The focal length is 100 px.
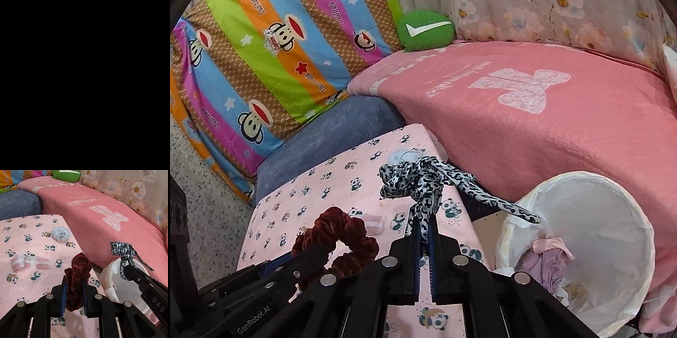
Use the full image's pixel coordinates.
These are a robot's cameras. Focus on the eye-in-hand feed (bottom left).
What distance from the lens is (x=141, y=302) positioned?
1.133ft

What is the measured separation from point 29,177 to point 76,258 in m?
1.08

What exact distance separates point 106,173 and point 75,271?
1.10 metres

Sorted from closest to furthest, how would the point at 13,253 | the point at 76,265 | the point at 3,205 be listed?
the point at 76,265, the point at 13,253, the point at 3,205

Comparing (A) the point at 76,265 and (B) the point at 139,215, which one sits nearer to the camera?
(A) the point at 76,265

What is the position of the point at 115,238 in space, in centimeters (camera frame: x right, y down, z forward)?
(14.4, -7.0, 42.1)

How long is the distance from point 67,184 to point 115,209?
0.53m

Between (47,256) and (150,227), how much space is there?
2.858ft

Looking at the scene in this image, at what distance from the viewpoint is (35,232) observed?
0.32 m

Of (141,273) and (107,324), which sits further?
(141,273)

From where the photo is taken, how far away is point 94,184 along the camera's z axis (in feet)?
3.02

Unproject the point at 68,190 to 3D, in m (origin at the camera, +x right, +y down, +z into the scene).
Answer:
(-0.111, -0.500, 0.631)

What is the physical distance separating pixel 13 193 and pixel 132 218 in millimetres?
1007

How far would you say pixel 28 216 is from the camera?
37.6 centimetres

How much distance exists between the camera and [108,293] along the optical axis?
0.26 metres

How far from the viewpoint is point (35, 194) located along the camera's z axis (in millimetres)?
571

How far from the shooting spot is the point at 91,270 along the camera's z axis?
30.5 centimetres

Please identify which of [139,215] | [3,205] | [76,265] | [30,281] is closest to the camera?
[76,265]

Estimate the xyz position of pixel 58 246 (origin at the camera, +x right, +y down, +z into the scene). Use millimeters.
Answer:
(-86, -24, 320)

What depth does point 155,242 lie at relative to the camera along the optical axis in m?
0.54

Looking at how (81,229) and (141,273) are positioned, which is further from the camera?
(81,229)

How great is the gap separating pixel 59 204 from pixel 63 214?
2.63 inches

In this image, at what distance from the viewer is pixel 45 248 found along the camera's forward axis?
0.30 meters
